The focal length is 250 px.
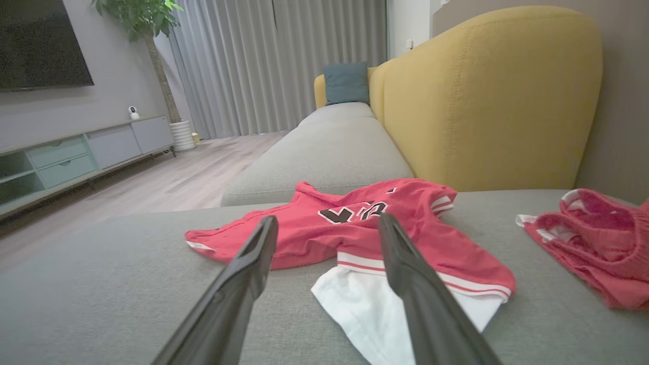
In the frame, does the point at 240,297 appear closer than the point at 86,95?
Yes

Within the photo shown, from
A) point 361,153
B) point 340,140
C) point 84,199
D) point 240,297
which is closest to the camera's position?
point 240,297

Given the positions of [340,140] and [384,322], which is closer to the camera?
[384,322]

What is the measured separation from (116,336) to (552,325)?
39.6 centimetres

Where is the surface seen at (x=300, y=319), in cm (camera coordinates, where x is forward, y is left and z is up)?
(22.8, 2.2, -10.7)

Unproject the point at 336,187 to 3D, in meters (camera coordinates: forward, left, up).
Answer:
(0.643, -0.030, 0.041)

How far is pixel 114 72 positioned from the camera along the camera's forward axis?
260.5 centimetres

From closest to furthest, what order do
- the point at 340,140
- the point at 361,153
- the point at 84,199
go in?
1. the point at 361,153
2. the point at 340,140
3. the point at 84,199

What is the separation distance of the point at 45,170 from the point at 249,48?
8.933 ft

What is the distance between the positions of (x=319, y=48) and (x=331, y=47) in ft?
0.536

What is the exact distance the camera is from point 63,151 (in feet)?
5.917

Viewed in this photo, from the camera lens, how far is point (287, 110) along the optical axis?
12.126 ft

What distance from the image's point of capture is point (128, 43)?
2.755 meters

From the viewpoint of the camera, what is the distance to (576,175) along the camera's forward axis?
0.519 meters

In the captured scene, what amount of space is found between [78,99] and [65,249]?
278.7cm

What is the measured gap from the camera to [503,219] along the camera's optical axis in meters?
0.337

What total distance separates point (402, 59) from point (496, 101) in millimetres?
617

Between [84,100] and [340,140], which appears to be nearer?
[340,140]

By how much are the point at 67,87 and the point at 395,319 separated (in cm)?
319.7

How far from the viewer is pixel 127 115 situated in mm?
2745

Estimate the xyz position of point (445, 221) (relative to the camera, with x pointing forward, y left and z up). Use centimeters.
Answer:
(34.8, -16.9, -2.5)

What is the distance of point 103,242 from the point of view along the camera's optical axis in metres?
0.431

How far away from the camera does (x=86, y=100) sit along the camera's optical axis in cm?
231.4
